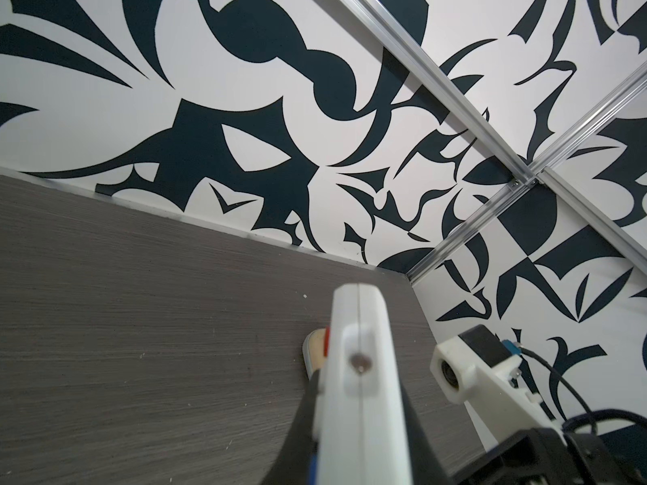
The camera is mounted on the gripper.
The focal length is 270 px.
the spot at pixel (351,117) distance from lens: 46.0 centimetres
the spot at pixel (49,117) depth (from camera): 38.1 centimetres
the spot at pixel (413,74) ↔ the spot at pixel (447,353) distance: 41.5 centimetres
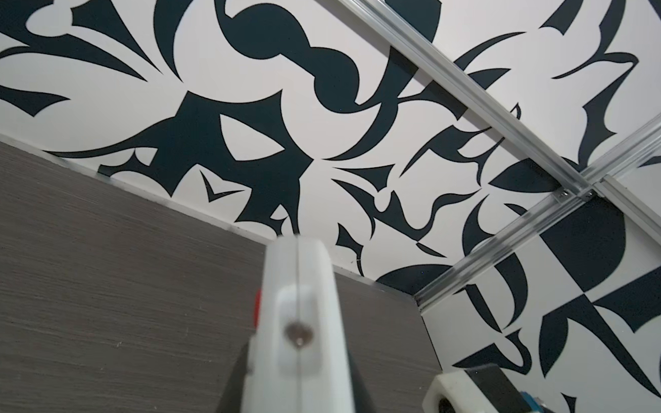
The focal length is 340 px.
the spot at pixel (627,56) distance from lens: 56.5 centimetres
the spot at pixel (496,295) depth (from camera): 81.1 centimetres
the spot at pixel (391,2) ↔ the spot at pixel (496,295) distance: 63.3 centimetres
